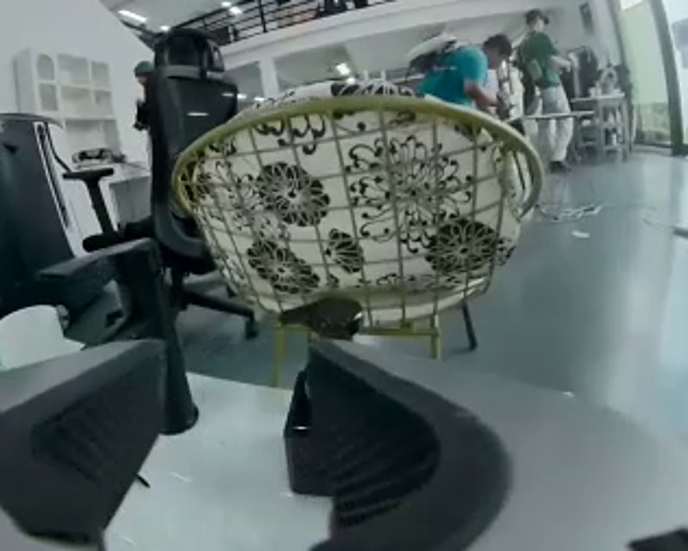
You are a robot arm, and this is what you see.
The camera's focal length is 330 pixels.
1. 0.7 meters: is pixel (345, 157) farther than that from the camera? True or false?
False.
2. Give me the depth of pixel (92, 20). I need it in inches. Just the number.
83.1
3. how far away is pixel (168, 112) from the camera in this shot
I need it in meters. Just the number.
0.777
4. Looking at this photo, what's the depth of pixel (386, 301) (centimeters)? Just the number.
43.8
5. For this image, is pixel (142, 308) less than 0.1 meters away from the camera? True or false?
False.
